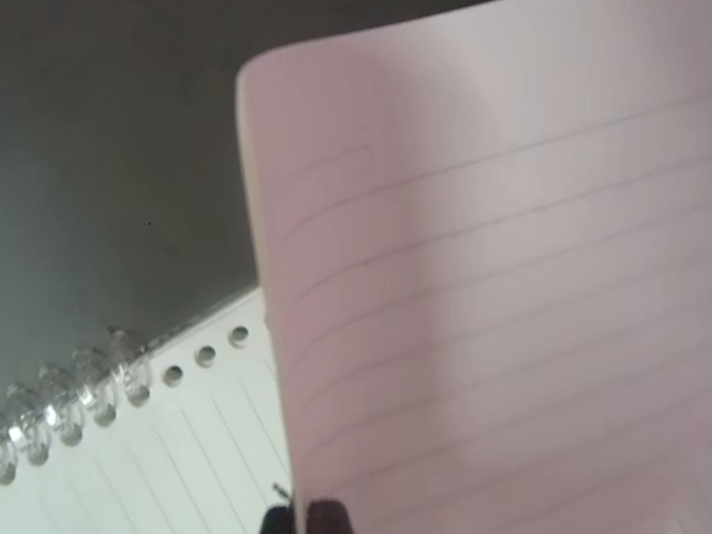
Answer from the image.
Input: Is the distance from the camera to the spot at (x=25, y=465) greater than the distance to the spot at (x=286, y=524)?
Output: yes
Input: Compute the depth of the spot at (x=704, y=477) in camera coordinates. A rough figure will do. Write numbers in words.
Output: seventeen centimetres
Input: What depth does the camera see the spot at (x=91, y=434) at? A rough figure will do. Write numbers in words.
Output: sixteen centimetres
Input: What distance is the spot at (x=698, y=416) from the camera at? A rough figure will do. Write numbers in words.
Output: seventeen centimetres
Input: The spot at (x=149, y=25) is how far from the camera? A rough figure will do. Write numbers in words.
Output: fifteen centimetres
